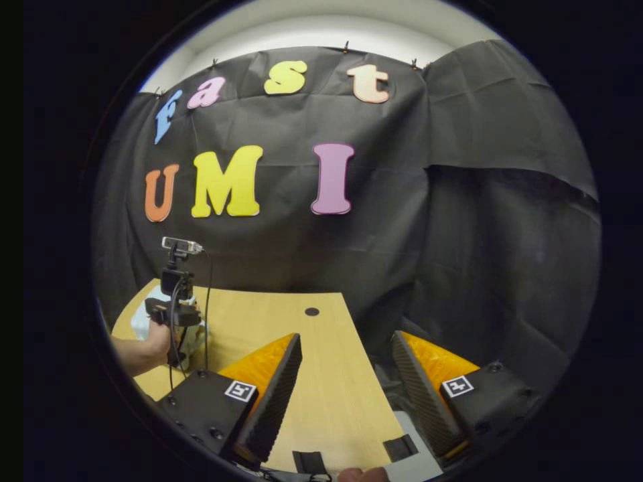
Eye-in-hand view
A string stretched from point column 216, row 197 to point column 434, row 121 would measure 110.5 centimetres.
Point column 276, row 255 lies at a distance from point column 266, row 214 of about 19.5 centimetres.
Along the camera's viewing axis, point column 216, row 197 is 77.7 centimetres out.
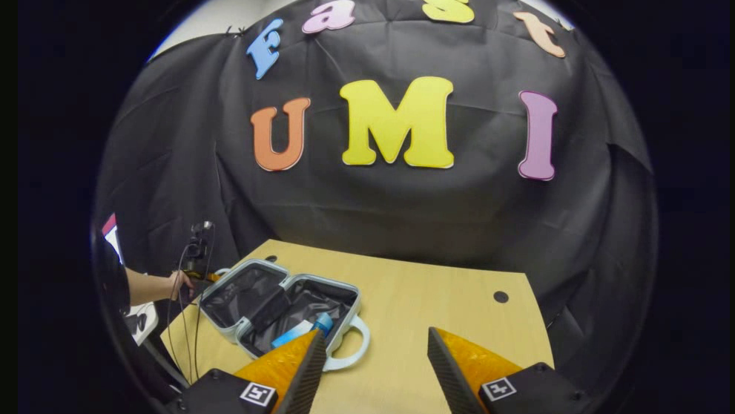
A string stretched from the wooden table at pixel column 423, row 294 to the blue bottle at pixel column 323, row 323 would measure 30.8 centimetres.
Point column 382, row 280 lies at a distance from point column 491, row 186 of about 47.5 centimetres.
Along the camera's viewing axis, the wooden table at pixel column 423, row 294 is 61.7 centimetres out.
